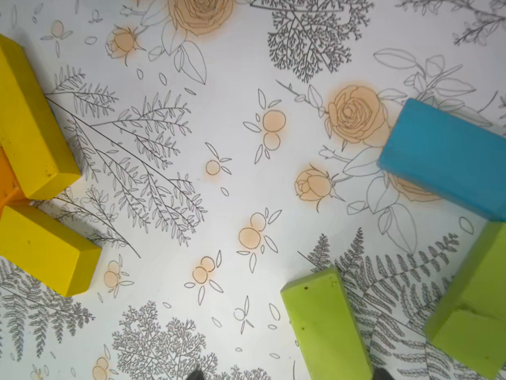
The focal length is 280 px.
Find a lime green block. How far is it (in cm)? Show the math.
Pixel: (315, 296)
Edges: (301, 350), (358, 330)
Span in the image = √((358 - 301)² + (350 - 330)²) = 60 px
True span ≈ 3.0 cm
Distance from the camera = focal length · true span / span in the image = 280 · 3.0 / 60 = 14.0 cm
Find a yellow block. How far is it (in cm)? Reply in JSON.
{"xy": [31, 137], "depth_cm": 16.0}
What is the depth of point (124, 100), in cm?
16.4
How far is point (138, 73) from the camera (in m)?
0.162
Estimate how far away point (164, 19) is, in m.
0.157
